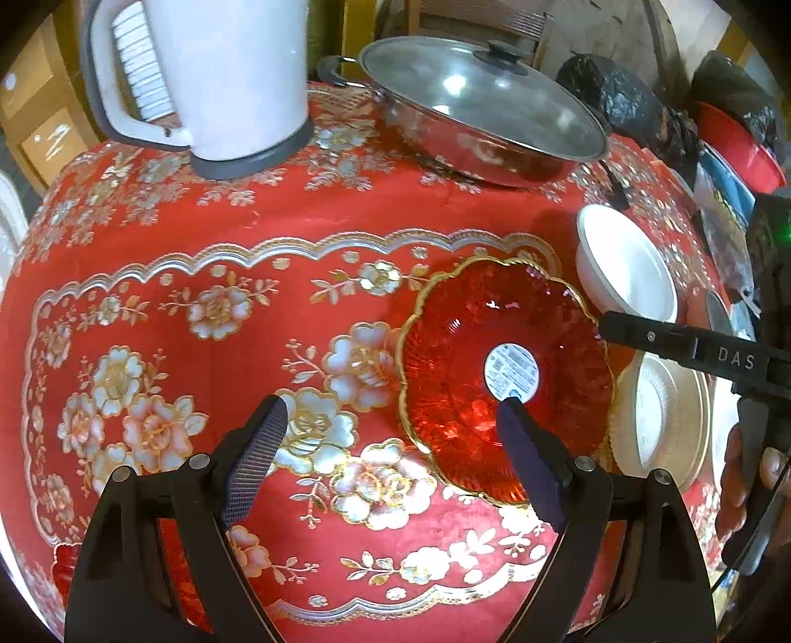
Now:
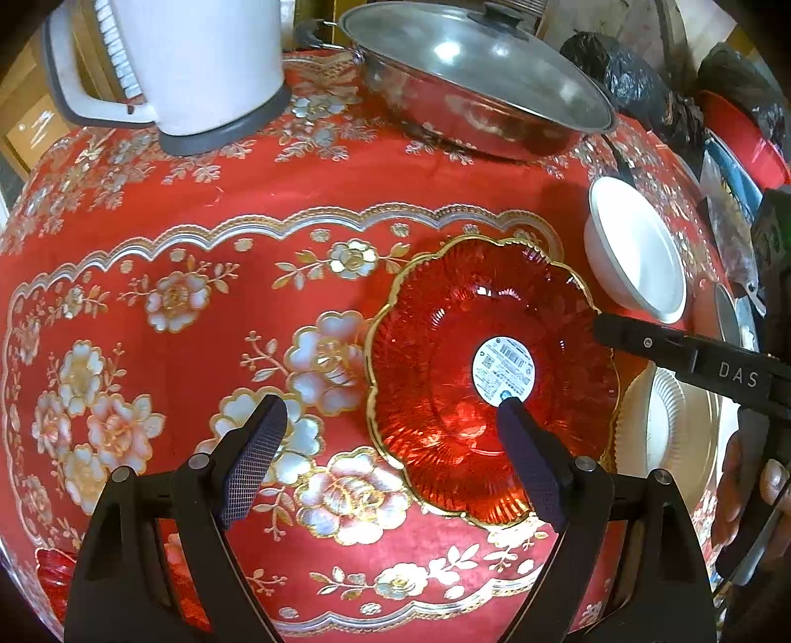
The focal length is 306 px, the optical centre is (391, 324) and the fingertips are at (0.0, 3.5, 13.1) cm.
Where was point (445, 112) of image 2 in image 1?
[455, 146]
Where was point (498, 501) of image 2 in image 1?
[512, 484]
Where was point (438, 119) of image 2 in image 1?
[448, 153]
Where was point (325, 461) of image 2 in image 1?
[358, 452]
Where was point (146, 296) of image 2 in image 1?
[188, 306]
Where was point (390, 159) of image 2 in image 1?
[408, 190]
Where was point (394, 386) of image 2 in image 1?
[421, 385]
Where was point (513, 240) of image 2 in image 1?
[517, 260]
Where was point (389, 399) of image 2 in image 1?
[417, 396]
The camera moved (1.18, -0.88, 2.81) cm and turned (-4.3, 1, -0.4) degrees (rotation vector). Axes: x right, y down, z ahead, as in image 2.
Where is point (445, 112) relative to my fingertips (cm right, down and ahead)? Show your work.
Same point in image 1: (455, 146)
Lens distortion: too large to triangulate
Depth by eye ~ 17.1 cm
Right of the camera ~ 3.7 cm
Down from the camera ~ -14.6 cm
Offset = (right, down, depth) - fingertips = (3.7, -14.6, 17.1) - (0.0, 3.5, 13.1) = (3.7, -18.1, 4.0) cm
If I closed now, would that point be between the fingertips? no
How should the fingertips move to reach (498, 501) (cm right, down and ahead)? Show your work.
Same point in image 1: (512, 484)
Lens distortion: noticeable, but triangulation still works here
With the camera's turn undone = (512, 484) rotated by (4.3, -1, 0.4) degrees = (501, 456)
Parallax in y = 456 - 501 = -45 px
Pixels from centre = 456 - 324 = 132 px
Depth = (focal length * move down - pixels from centre * move ahead) / parallax = (306 * (-0.88) - 132 * 2.81) / (-45) = (-269.28 - 370.92) / (-45) = -640.2 / (-45) = 14.2 cm
Right of the camera ~ 5.9 cm
Down from the camera ~ 9.9 cm
Offset = (right, down, depth) - fingertips = (5.9, 9.9, 14.2) - (0.0, 3.5, 13.1) = (5.9, 6.4, 1.1) cm
If I closed now, would that point be between the fingertips? no
